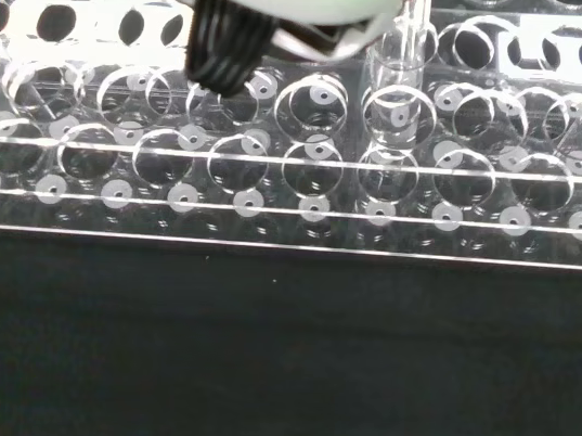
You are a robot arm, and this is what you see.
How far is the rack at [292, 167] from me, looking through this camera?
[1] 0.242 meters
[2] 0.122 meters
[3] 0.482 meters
[1] 0.242 meters
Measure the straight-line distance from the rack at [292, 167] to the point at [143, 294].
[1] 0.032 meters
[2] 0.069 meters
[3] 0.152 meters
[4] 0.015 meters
[2] 0.069 meters
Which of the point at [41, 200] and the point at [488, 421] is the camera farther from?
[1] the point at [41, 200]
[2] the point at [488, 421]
[1] the point at [41, 200]
